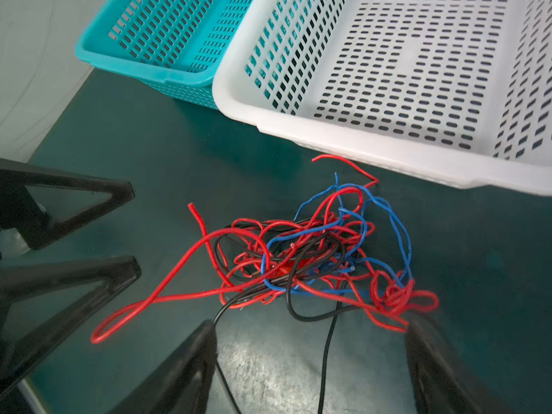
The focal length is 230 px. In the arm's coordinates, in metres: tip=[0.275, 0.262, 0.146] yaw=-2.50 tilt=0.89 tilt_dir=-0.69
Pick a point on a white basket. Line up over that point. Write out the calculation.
White basket: at (464, 94)
Where the gripper would land: (349, 315)
Offset right in the picture: about 0.133 m
Offset up in the picture: about 0.196 m
Picture right, in the arm's axes = (cos(yaw), sin(yaw)) = (cos(-2.50), sin(-2.50)) = (-0.801, -0.598)
Picture up, in the arm's axes = (-sin(yaw), cos(yaw)) = (0.598, -0.801)
Move = offset right * picture right + offset up * picture up = 0.133 * (-0.801, -0.598) + 0.196 * (0.598, -0.801) = (0.011, -0.237) m
New position = tip + move = (0.275, 0.262) + (0.011, -0.237) = (0.286, 0.025) m
Distance to move = sqrt(0.011^2 + (-0.237)^2) = 0.237 m
Lined up before moving (within 0.02 m)? 0.237 >= 0.02, so no
